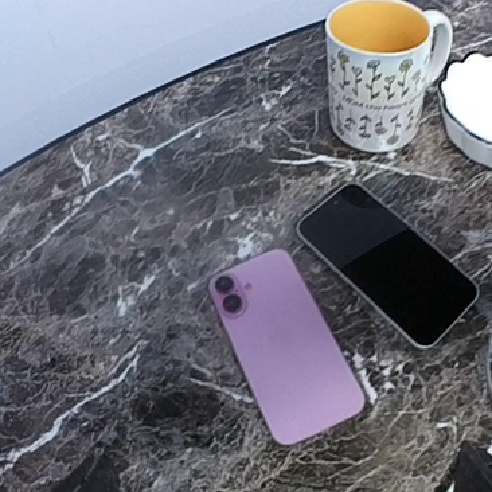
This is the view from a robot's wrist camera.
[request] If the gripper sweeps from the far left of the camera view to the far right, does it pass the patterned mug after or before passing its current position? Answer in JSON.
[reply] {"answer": "after"}
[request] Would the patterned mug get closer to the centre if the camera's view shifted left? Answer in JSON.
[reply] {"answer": "no"}
